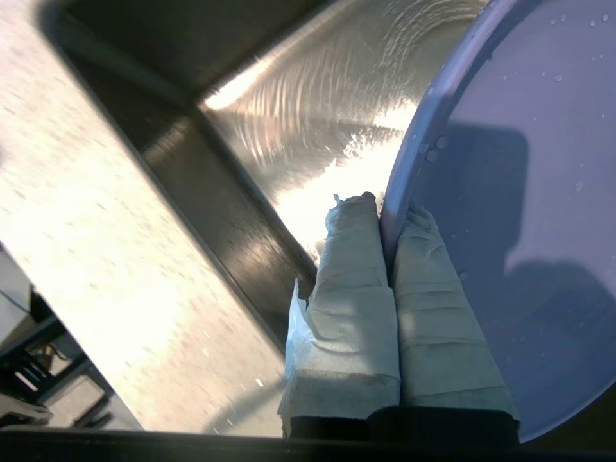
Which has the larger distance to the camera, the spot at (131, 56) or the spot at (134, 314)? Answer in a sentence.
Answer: I think the spot at (131, 56).
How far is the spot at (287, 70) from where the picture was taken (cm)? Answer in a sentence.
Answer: The camera is 47.3 centimeters from the spot at (287, 70).
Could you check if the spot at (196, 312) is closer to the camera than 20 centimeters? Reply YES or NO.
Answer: NO
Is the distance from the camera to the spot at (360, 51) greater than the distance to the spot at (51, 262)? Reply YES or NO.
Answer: YES
